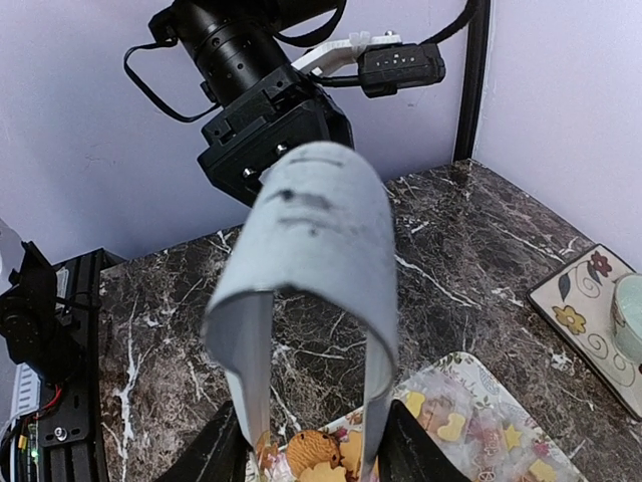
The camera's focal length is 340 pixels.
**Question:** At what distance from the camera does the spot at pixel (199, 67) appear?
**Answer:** about 20.5 centimetres

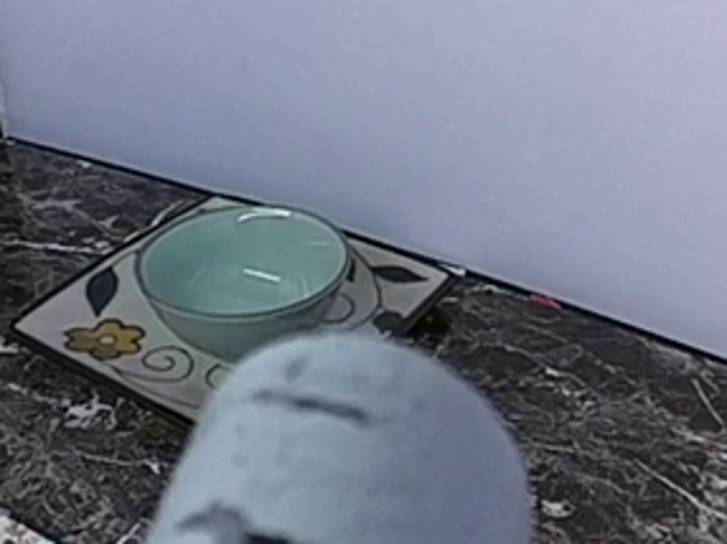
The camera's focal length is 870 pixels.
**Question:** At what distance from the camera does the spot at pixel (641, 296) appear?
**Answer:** about 57.0 centimetres

